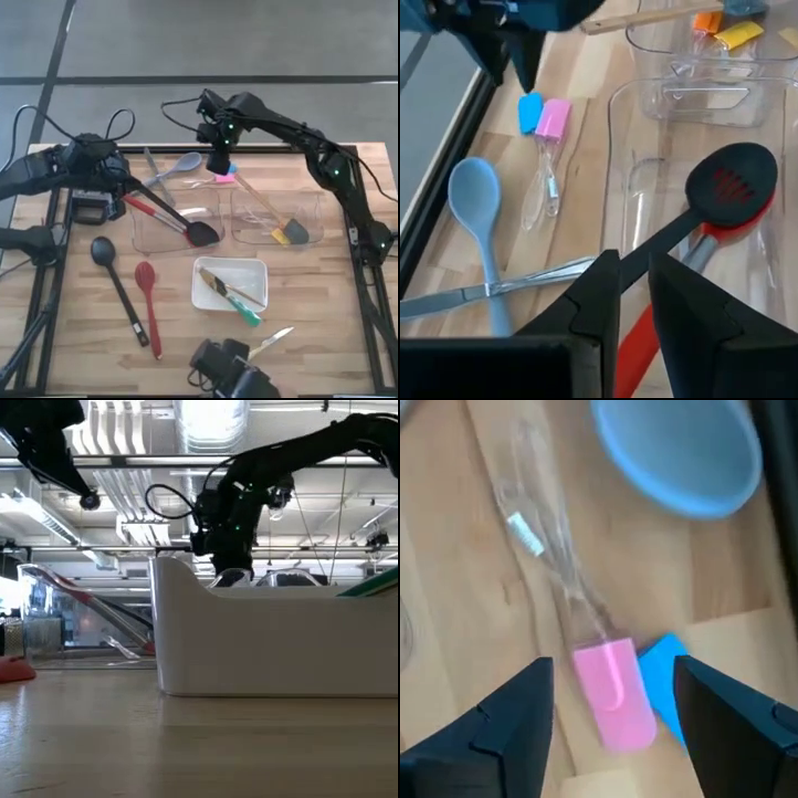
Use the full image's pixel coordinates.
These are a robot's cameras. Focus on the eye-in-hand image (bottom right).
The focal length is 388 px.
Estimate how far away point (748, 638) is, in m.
0.194
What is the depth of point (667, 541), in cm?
19.4
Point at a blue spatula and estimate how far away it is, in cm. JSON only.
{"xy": [663, 667], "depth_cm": 19.5}
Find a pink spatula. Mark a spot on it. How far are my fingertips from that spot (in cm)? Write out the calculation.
Where the fingertips would meet: at (622, 676), depth ≈ 10.9 cm
Pink spatula: at (612, 697), depth ≈ 19.6 cm
Forward = object depth − fingertip depth = 19.6 − 10.9 = 8.7 cm
Right of the fingertips ≈ 0.4 cm
Down from the fingertips ≈ 2.6 cm
Total distance = √(forward² + right² + down²) = √(8.7² + 0.4² + 2.6²) = 9.1 cm
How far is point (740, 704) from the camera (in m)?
0.077
